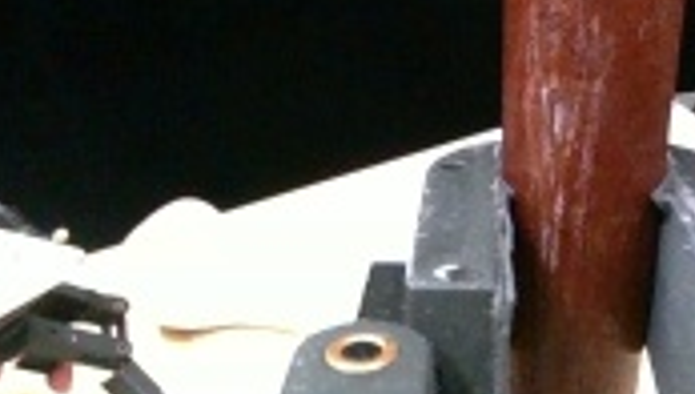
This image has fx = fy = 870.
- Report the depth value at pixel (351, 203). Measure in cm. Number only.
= 63.3
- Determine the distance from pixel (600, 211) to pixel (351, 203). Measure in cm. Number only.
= 54.6
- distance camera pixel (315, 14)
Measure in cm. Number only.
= 121.7
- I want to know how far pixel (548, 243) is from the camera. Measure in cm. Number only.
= 9.1
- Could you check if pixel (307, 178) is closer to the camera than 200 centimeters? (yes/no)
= yes
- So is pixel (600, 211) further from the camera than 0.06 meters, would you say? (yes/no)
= yes
